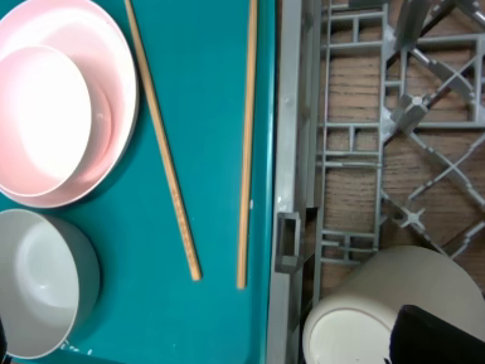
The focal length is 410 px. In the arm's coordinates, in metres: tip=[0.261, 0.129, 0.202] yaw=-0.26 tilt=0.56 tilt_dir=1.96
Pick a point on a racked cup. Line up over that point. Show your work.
Racked cup: pixel (364, 343)
Where the gripper would land: (277, 251)
Gap right in the picture ≈ 0.039 m
Gap up in the picture ≈ -0.037 m
Picture right, in the arm's axes = (cos(yaw), sin(yaw)) = (cos(-0.26), sin(-0.26)) = (0.966, -0.257)
Picture up, in the arm's axes = (-sin(yaw), cos(yaw)) = (0.257, 0.966)
Move = gap right × picture right + gap up × picture up = 0.039 × (0.966, -0.257) + (-0.037) × (0.257, 0.966) = (0.028, -0.046) m
Target = tip + move = (0.261, 0.129) + (0.028, -0.046) = (0.289, 0.083) m
Length of the move = √(0.028² + (-0.046)²) = 0.054 m
Lined up to begin with (within 0.02 m)? 0.054 ≥ 0.02, so no
